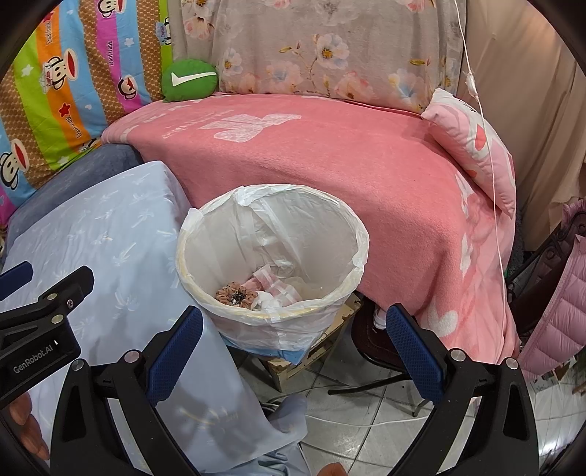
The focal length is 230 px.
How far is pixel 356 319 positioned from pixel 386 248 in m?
0.237

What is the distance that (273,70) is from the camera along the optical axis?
0.857 m

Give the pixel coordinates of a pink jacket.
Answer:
[557,304]

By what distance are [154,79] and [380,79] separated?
1.205 meters

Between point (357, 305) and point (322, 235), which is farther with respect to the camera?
point (357, 305)

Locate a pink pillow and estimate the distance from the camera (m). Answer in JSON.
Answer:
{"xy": [476, 147], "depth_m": 0.397}

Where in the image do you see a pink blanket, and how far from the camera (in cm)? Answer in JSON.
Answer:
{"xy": [330, 165], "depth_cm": 38.5}

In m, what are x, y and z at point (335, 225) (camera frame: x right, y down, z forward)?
(0.065, -0.033, 0.359)

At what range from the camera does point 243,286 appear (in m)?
0.456

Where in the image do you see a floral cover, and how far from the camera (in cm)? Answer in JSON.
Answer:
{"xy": [330, 55], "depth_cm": 69.0}

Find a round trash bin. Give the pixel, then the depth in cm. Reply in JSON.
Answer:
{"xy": [205, 234], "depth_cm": 32.9}

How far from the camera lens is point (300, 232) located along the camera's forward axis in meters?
0.420

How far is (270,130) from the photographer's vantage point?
51.4 cm

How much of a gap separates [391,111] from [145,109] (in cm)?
122.3

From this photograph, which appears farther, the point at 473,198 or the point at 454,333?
the point at 473,198

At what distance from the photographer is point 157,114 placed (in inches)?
30.75

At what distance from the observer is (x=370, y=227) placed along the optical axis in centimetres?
36.3

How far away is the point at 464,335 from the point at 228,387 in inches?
16.63

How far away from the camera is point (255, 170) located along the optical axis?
0.430m

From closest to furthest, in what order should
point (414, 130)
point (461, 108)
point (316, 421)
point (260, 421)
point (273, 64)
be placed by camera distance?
point (260, 421) < point (461, 108) < point (414, 130) < point (316, 421) < point (273, 64)

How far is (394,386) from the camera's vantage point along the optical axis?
75.7cm

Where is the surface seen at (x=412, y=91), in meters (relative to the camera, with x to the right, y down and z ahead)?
(0.463, -0.609, 0.651)

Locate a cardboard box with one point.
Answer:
(311, 352)
